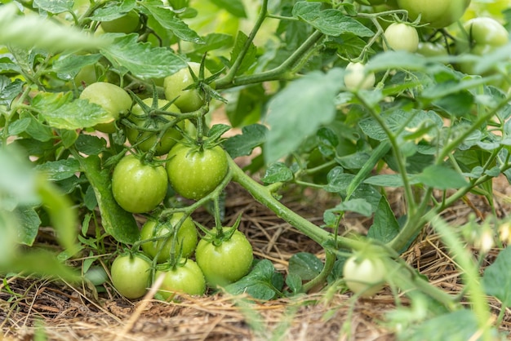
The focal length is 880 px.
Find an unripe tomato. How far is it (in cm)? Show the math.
Location: (196, 170)
Edge pixels: (167, 174), (228, 166)
Span in the image = sqrt((228 - 167)^2 + (174 - 166)^2) = 62 px
True span ≈ 5.5 cm
Distance from the camera = focal length * true span / span in the image = 880 * 5.5 / 62 = 78.1 cm
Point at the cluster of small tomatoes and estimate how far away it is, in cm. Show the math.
Location: (153, 187)
Edge pixels: (147, 99), (191, 293)
Span in the image = sqrt((191 - 147)^2 + (293 - 99)^2) = 199 px
True span ≈ 18.0 cm
Distance from the camera = focal length * true span / span in the image = 880 * 18.0 / 199 = 79.6 cm
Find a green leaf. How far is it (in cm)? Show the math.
Location: (300, 111)
Edge pixels: (264, 158), (336, 68)
Span in the image = sqrt((336 - 264)^2 + (158 - 68)^2) = 115 px
True span ≈ 7.6 cm
Distance from the camera = focal length * true span / span in the image = 880 * 7.6 / 115 = 58.2 cm
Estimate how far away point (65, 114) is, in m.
0.740
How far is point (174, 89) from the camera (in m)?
0.834
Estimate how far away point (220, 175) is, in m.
0.808
